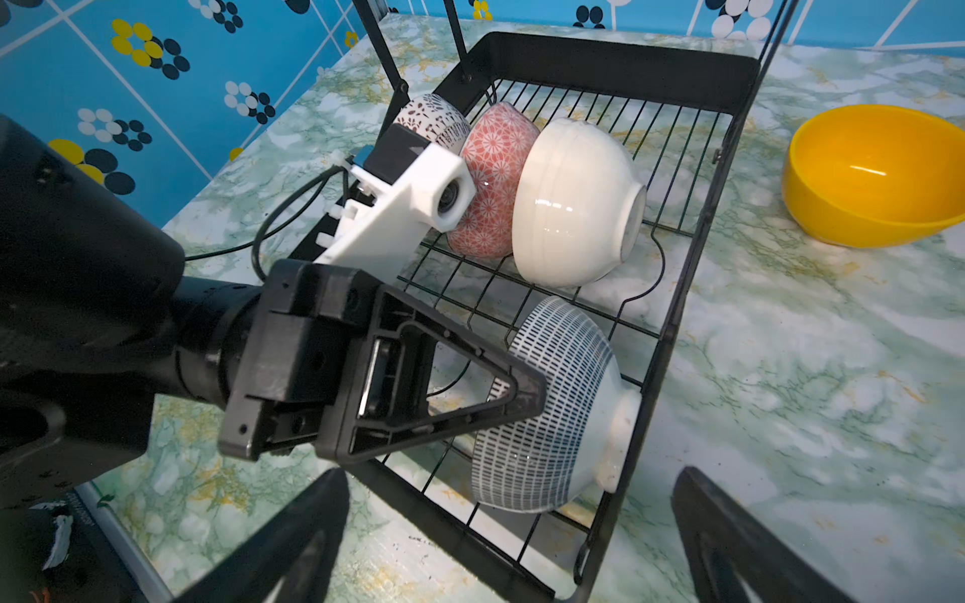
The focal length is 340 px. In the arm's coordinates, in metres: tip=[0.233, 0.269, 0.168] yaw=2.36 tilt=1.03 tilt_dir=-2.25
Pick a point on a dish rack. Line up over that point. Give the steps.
Dish rack: at (626, 58)
Going straight down, the gripper lands at: (527, 499)
Offset right in the image ≈ 0.109 m
Offset up in the image ≈ 0.360 m
Image right, in the arm's axes = (cos(yaw), sin(yaw)) = (cos(2.36), sin(2.36)) = (-0.710, 0.704)
Image up, in the arm's axes = (-sin(yaw), cos(yaw)) = (-0.704, -0.710)
Move = offset right × image right + offset up × image up = 0.109 × (-0.710, 0.704) + 0.360 × (-0.704, -0.710) = (-0.331, -0.179) m
Goal = tip + move = (0.233, 0.269) + (-0.331, -0.179) = (-0.098, 0.090) m
Length of the move = √((-0.331)² + (-0.179)²) = 0.376 m
Lined up to begin with (within 0.02 m)? 0.376 ≥ 0.02, so no
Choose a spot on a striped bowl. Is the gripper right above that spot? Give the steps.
Striped bowl: at (553, 417)
Going straight down, the gripper lands at: (527, 499)
Offset right in the image ≈ 0.014 m
Offset up in the image ≈ 0.030 m
Image right, in the arm's axes = (cos(yaw), sin(yaw)) = (cos(2.36), sin(2.36)) = (-0.710, 0.704)
Image up, in the arm's axes = (-sin(yaw), cos(yaw)) = (-0.704, -0.710)
Move = offset right × image right + offset up × image up = 0.014 × (-0.710, 0.704) + 0.030 × (-0.704, -0.710) = (-0.031, -0.011) m
Goal = tip + move = (0.233, 0.269) + (-0.031, -0.011) = (0.202, 0.258) m
Length of the move = √((-0.031)² + (-0.011)²) = 0.033 m
Lined up (within 0.02 m)? 0.033 ≥ 0.02, so no
